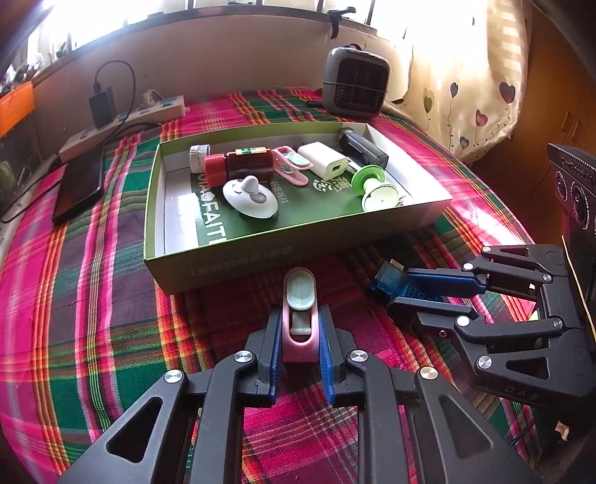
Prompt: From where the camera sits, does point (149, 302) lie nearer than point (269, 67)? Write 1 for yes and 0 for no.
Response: 1

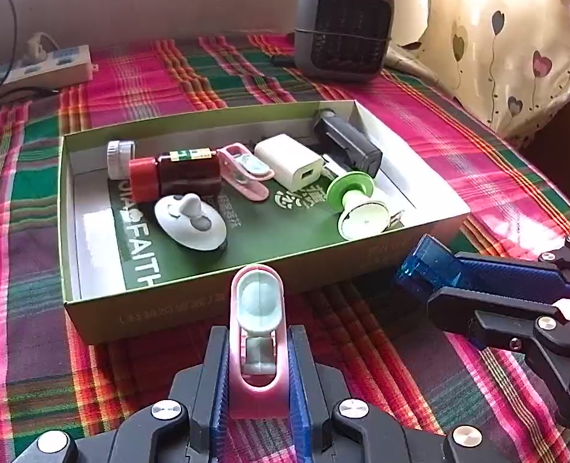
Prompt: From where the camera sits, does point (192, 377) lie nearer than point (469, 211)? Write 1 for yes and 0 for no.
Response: 1

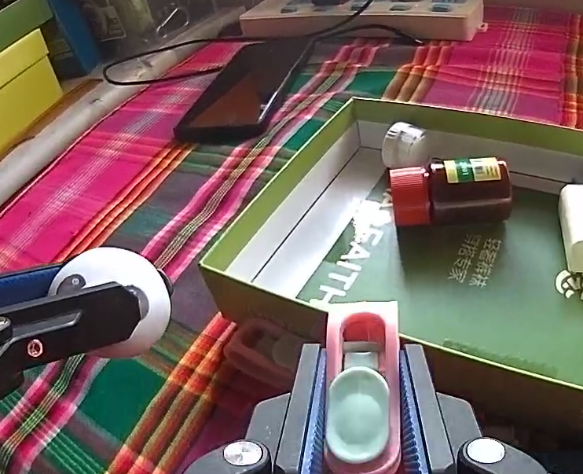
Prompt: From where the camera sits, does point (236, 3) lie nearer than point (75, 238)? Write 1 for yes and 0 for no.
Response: 0

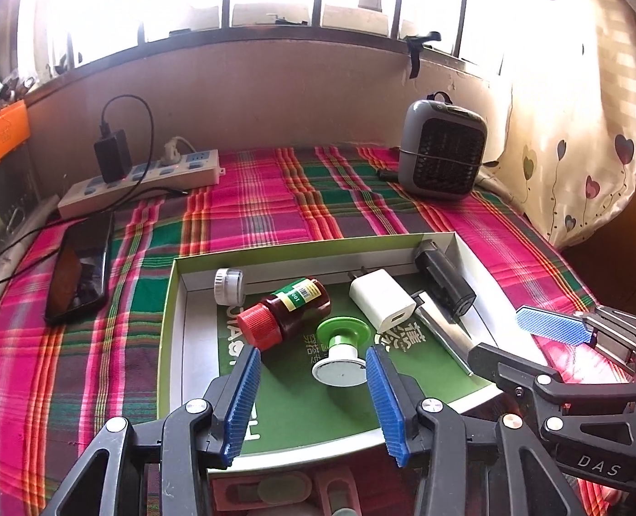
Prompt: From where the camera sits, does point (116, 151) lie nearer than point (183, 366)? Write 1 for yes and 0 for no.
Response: 0

